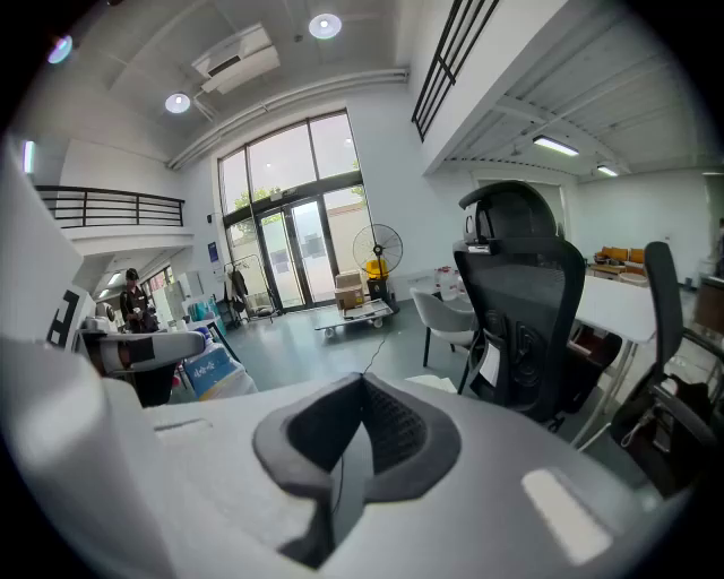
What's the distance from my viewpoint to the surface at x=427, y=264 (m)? I'd estimate 3.30 m.
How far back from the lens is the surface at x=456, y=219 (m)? 3.13 m.
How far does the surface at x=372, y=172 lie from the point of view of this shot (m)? Somewhere near 2.98 m.
